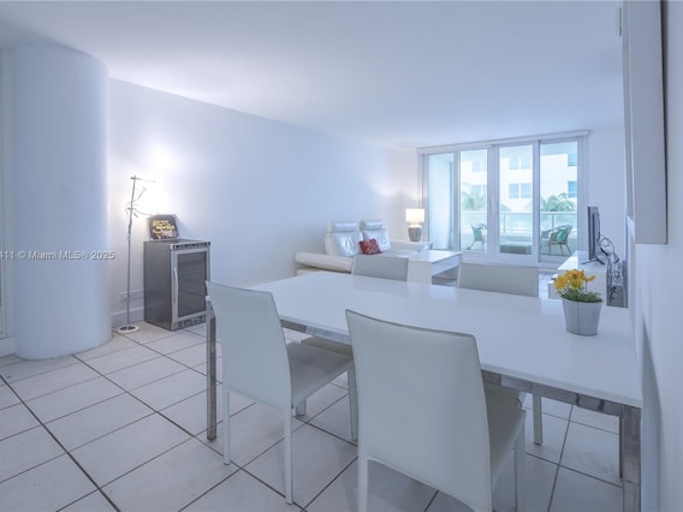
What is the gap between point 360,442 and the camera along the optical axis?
1.28 metres

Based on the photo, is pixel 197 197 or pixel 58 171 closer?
pixel 58 171

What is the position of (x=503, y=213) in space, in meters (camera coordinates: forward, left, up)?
(7.02, -2.98, 0.79)

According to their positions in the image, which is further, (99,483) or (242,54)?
(242,54)

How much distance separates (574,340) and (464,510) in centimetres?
78

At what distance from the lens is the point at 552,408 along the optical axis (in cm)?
223

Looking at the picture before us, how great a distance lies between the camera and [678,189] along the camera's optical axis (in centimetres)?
65

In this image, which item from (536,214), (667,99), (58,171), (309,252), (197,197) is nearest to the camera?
(667,99)

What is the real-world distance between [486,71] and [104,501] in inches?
158

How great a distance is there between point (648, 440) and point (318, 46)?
3023 mm

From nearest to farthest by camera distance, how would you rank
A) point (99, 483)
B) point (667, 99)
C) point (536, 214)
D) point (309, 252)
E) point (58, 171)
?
point (667, 99) → point (99, 483) → point (58, 171) → point (309, 252) → point (536, 214)

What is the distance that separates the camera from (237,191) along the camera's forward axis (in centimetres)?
481

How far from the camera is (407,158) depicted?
787 centimetres

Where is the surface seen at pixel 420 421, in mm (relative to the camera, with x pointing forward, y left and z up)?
(1097, -227, -475)

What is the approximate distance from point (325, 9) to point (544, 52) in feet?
6.14

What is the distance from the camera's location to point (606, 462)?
1.73 m

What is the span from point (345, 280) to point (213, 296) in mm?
902

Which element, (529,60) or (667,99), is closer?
(667,99)

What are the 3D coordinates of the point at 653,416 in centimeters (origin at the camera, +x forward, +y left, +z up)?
(113, -93, -48)

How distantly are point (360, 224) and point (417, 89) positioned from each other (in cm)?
260

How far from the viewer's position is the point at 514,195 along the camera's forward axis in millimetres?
6900

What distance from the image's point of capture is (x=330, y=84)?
3.79 metres

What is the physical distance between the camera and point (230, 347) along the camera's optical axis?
170cm
